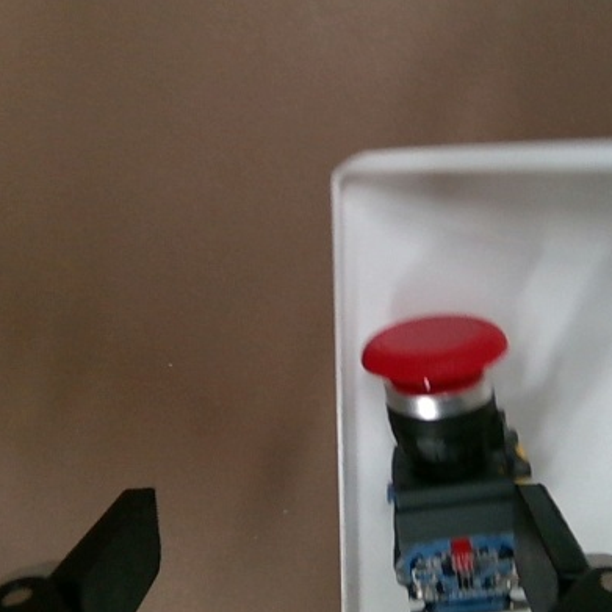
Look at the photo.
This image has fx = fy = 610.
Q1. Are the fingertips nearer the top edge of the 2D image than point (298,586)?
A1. Yes.

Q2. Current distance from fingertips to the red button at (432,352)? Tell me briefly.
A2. Something like 48 mm.

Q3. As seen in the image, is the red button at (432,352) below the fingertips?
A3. No.

